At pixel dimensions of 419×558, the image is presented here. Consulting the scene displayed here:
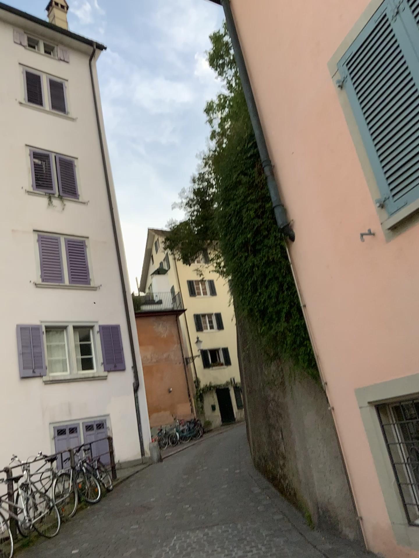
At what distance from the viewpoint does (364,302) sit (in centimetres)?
380

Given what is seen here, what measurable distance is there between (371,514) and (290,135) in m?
3.55

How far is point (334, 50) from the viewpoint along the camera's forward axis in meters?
3.95

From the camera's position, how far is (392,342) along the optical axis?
3.52m

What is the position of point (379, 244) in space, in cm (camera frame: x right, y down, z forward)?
(129, -26, 358)

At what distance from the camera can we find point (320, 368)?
4543mm

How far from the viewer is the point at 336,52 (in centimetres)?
392

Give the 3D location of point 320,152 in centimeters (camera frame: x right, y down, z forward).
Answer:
(99, -113, 422)

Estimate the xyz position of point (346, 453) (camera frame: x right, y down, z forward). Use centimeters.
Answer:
(123, 158, 420)

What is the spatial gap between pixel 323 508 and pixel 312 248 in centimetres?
255

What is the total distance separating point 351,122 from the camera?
377cm

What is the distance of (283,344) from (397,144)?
2.36 m

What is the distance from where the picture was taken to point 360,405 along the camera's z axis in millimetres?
3936

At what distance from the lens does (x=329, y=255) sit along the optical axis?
4.22 meters

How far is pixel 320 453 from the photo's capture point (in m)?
4.65
